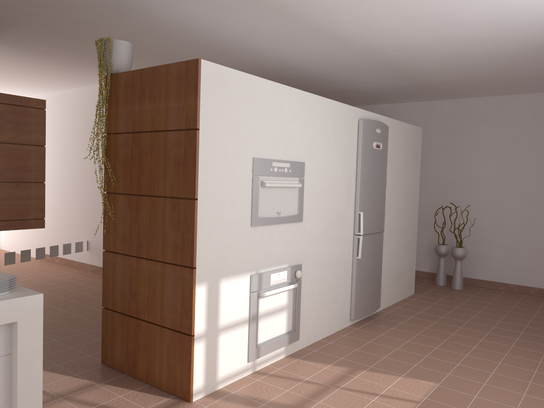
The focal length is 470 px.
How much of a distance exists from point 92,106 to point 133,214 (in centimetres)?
381

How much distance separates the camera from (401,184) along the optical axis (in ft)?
17.0

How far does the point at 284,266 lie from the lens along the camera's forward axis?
3.47 m

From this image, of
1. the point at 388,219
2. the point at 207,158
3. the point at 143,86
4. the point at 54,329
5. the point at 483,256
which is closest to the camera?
the point at 207,158

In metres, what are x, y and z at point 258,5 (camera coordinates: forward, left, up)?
(3.18, 0.09, 1.34)

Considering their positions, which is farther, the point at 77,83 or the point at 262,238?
the point at 77,83

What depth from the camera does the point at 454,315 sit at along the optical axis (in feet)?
15.8

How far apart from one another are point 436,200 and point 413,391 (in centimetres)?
400

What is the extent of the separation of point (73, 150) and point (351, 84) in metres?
3.91

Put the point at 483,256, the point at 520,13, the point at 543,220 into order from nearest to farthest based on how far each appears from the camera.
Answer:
the point at 520,13
the point at 543,220
the point at 483,256

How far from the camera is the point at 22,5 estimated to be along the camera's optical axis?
3.32m

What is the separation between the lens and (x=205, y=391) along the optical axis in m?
2.86

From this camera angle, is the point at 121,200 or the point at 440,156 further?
the point at 440,156

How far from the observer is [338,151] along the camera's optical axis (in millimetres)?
4017

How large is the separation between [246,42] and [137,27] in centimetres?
90

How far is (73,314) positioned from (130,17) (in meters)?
2.72

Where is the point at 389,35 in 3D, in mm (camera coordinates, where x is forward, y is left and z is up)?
(3727, -927, 1334)

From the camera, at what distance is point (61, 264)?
6811mm

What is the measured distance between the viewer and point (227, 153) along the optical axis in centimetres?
290

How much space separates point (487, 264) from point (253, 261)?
4233 millimetres

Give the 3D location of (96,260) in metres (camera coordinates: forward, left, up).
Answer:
(6.30, 2.35, -0.76)

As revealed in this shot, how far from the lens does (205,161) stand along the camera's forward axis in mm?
2757

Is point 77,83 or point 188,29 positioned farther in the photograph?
point 77,83
